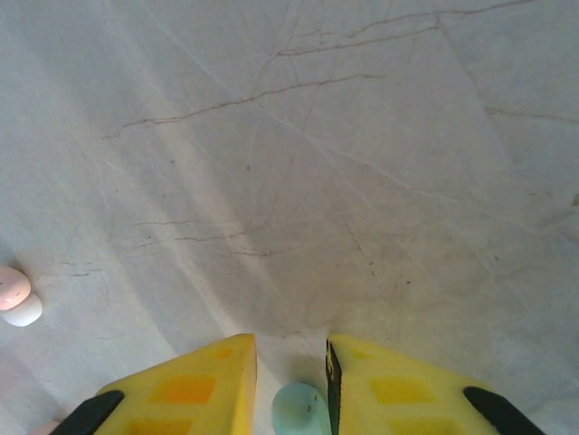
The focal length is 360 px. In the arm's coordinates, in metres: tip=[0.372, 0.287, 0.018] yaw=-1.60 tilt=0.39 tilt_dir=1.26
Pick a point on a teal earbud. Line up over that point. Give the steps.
Teal earbud: pixel (298, 410)
Spot straight below the gripper: (296, 342)
Offset right in the picture ≈ 0.004 m
Offset up in the picture ≈ -0.013 m
Picture right, in the arm's axes = (cos(yaw), sin(yaw)) = (cos(-1.60), sin(-1.60)) = (-0.029, -1.000)
Picture up, in the arm's axes = (-sin(yaw), cos(yaw)) = (1.000, -0.029)
Move = offset right × picture right + offset up × picture up = 0.004 × (-0.029, -1.000) + (-0.013) × (1.000, -0.029) = (-0.013, -0.004) m
New position = tip + move = (0.372, 0.287) + (-0.013, -0.004) = (0.359, 0.283) m
Distance to move = √((-0.013)² + (-0.004)²) = 0.014 m
Already lined up (within 0.02 m)? 0.014 < 0.02, so yes
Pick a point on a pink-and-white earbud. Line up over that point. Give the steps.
Pink-and-white earbud: pixel (15, 298)
Spot straight below the gripper: (296, 342)
Offset right in the picture ≈ -0.108 m
Offset up in the picture ≈ -0.007 m (as if seen from straight overhead; perspective puts the point's pixel above the landing spot)
Picture right, in the arm's axes = (cos(yaw), sin(yaw)) = (cos(-1.60), sin(-1.60)) = (-0.029, -1.000)
Picture up, in the arm's axes = (-sin(yaw), cos(yaw)) = (1.000, -0.029)
Move = offset right × picture right + offset up × picture up = -0.108 × (-0.029, -1.000) + (-0.007) × (1.000, -0.029) = (-0.004, 0.108) m
New position = tip + move = (0.372, 0.287) + (-0.004, 0.108) = (0.368, 0.395) m
Distance to move = √((-0.004)² + 0.108²) = 0.108 m
Already lined up (within 0.02 m)? 0.108 ≥ 0.02, so no
